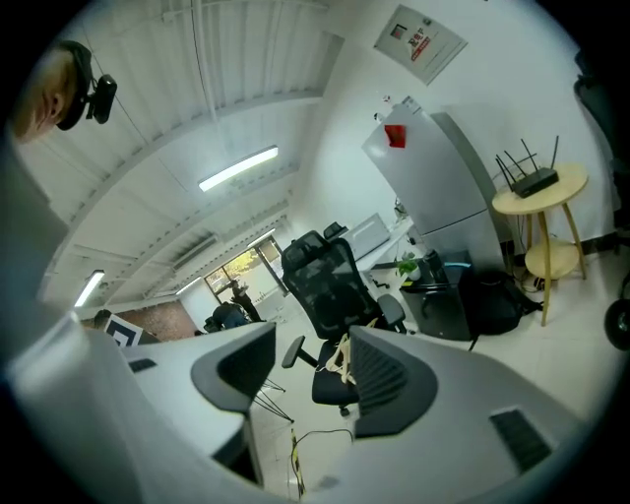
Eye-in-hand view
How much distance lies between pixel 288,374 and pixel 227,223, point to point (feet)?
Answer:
It comes to 12.8 feet.
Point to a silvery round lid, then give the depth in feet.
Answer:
I don't see any silvery round lid in this image.
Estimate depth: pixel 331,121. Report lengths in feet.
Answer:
Close to 5.6 feet.
